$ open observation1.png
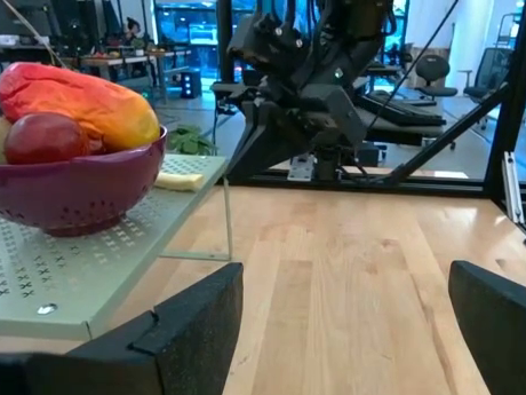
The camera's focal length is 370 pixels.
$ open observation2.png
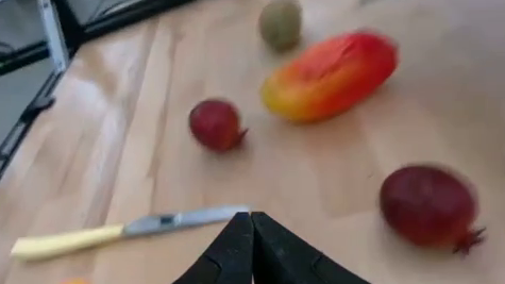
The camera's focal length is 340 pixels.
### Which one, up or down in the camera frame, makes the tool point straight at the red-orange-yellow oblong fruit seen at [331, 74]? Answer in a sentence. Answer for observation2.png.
For the fingers to point right at the red-orange-yellow oblong fruit seen at [331, 74], the wrist-cam view says move up.

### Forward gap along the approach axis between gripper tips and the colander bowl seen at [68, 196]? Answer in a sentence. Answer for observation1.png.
Counting only the direction the gripper points, the colander bowl seen at [68, 196] is ahead of the jaw tips by 12.5 centimetres.

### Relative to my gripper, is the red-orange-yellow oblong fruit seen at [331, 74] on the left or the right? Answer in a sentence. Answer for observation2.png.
The red-orange-yellow oblong fruit seen at [331, 74] is positioned to the gripper's right.

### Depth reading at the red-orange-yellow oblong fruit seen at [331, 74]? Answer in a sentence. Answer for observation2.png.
The red-orange-yellow oblong fruit seen at [331, 74] is at a depth of 28.3 centimetres.

